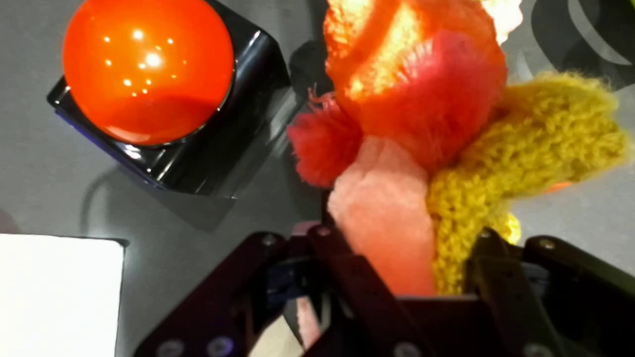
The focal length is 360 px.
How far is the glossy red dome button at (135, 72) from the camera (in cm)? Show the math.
Actual span ≈ 8.4 cm
Edge pixels: (64, 72), (232, 72)
Apparent span = 232 − 64 = 168 px
Depth = focal length × actual span ÷ apparent span = 360 × 8.4 ÷ 168 = 18.0 cm
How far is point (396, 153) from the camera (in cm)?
13.9
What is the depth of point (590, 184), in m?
0.27
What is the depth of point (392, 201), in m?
0.13
